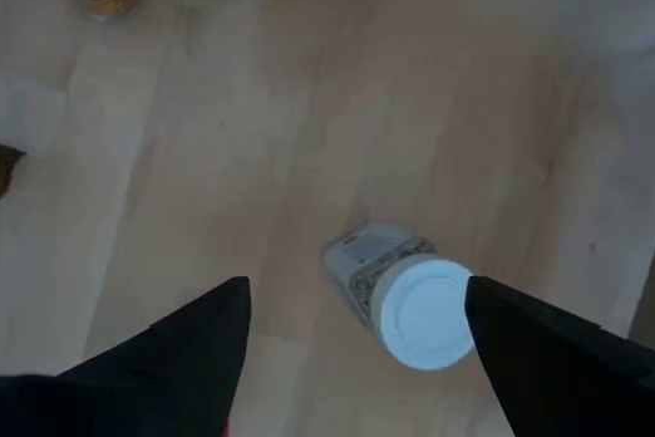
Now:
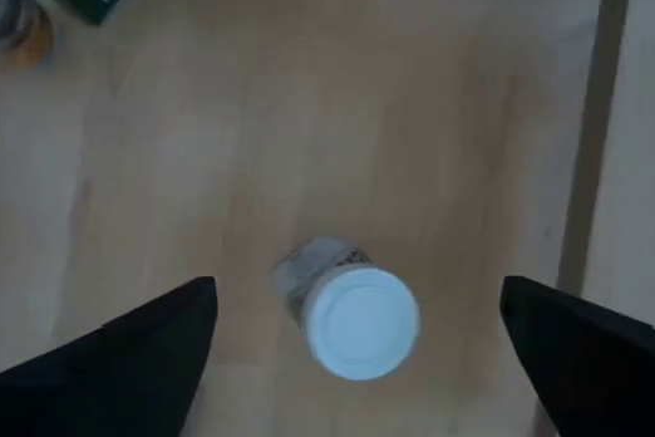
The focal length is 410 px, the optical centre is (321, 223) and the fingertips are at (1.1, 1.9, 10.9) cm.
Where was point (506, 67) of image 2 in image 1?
[576, 71]
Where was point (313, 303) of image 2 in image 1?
[386, 290]
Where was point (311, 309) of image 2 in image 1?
[383, 295]
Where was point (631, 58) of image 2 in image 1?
out of view
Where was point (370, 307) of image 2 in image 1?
[444, 299]
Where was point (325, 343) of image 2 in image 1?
[396, 330]
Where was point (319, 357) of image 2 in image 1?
[384, 342]
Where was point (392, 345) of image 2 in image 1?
[456, 340]
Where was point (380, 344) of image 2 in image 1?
[447, 337]
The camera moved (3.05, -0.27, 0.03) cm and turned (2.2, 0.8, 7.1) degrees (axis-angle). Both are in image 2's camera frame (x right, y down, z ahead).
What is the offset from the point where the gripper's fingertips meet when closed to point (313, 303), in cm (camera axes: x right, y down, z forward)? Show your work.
Match in image 1: (386, 290)
Lens distortion: small
With the camera's turn undone = (386, 290) rotated by (-2.2, -0.8, -7.1) degrees = (389, 298)
Disparity in x = 389 - 313 = 76 px
Pixels from centre = 389 - 321 = 68 px
Depth = (focal length * move right - pixels from centre * move ahead) / disparity = (410 * 3.05 - 68 * 0.03) / 76 = (1250.5 - 2.04) / 76 = 1248.46 / 76 = 16.4 cm
Right of the camera = (x - centre x) * depth / focal length = (313 - 321) * 16.4 / 410 = -0.3 cm
Down from the camera = (y - centre y) * depth / focal length = (303 - 223) * 16.4 / 410 = 3.2 cm
Offset = (right, down, depth) - fingertips = (-0.3, 3.2, 16.4) - (1.1, 1.9, 10.9) = (-1.4, 1.3, 5.5) cm
Would closing now pinch that exact spot? no
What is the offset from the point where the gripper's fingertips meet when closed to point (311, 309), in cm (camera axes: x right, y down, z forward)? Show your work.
Match in image 1: (383, 295)
Lens distortion: small
With the camera's turn undone = (383, 295) rotated by (-2.2, -0.8, -7.1) degrees = (387, 303)
Disparity in x = 387 - 311 = 76 px
Pixels from centre = 387 - 321 = 66 px
Depth = (focal length * move right - pixels from centre * move ahead) / disparity = (410 * 3.05 - 66 * 0.03) / 76 = (1250.5 - 1.98) / 76 = 1248.52 / 76 = 16.4 cm
Right of the camera = (x - centre x) * depth / focal length = (311 - 321) * 16.4 / 410 = -0.4 cm
Down from the camera = (y - centre y) * depth / focal length = (309 - 223) * 16.4 / 410 = 3.4 cm
Offset = (right, down, depth) - fingertips = (-0.4, 3.4, 16.4) - (1.1, 1.9, 10.9) = (-1.5, 1.5, 5.5) cm
Would closing now pinch that exact spot? no
